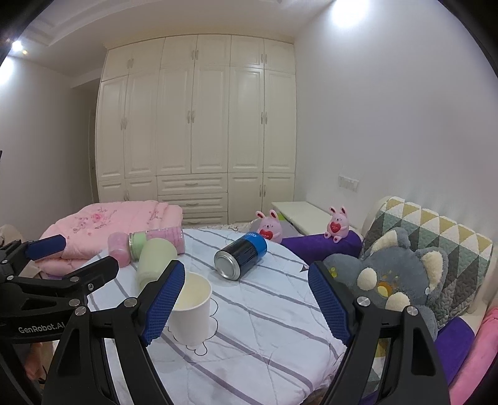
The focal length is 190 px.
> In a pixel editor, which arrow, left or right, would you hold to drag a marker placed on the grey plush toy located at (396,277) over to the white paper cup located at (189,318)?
left
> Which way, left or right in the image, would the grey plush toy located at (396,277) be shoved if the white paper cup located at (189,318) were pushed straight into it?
right
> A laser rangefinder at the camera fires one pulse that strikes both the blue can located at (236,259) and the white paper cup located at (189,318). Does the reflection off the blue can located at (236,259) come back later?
yes
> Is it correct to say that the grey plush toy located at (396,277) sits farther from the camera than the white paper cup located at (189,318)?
yes
